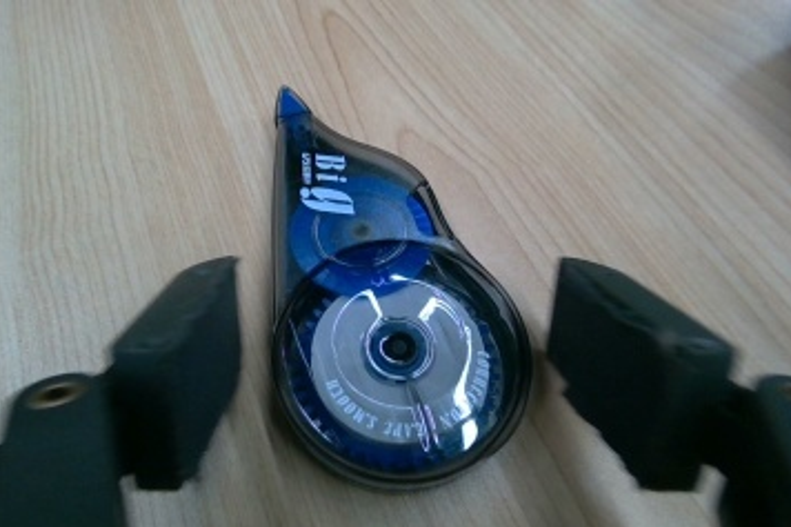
The correction tape located at (401, 350) is roughly 1.8 inches across.
